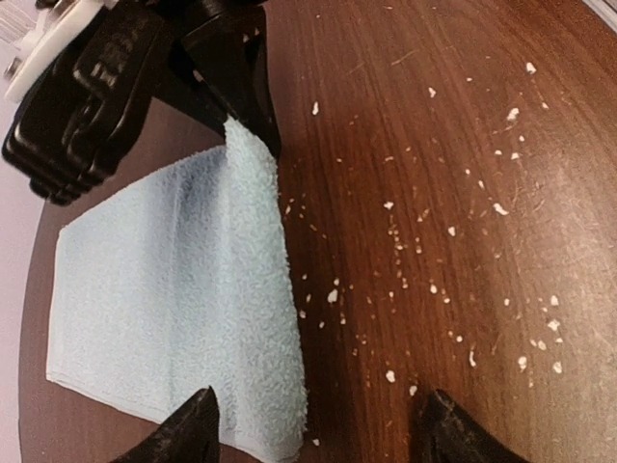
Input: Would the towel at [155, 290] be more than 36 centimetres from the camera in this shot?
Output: no
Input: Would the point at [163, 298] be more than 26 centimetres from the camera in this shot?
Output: no
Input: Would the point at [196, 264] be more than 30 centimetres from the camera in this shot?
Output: no
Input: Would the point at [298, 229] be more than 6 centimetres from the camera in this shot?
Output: yes
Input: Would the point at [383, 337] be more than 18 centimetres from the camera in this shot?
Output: no
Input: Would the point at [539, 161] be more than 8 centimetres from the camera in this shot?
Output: yes
